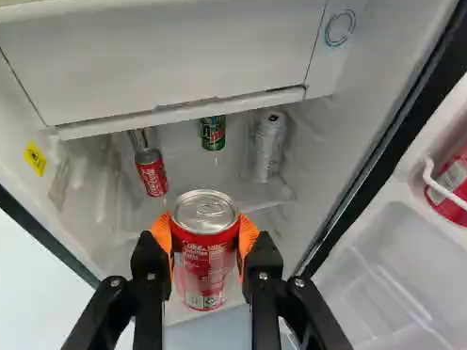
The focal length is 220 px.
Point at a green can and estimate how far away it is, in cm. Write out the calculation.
Location: (213, 133)
Edges: (200, 133), (225, 133)
Apparent span = 225 - 200 = 25 px
Physical span ~ 7.0 cm
Distance = focal length * physical span / apparent span = 220 * 7.0 / 25 = 61.6 cm
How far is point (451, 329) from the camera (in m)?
0.209
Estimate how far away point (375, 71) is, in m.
0.259
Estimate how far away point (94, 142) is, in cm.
42.6
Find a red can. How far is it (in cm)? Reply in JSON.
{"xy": [205, 252], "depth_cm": 16.3}
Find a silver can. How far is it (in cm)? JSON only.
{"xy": [269, 149], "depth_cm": 46.7}
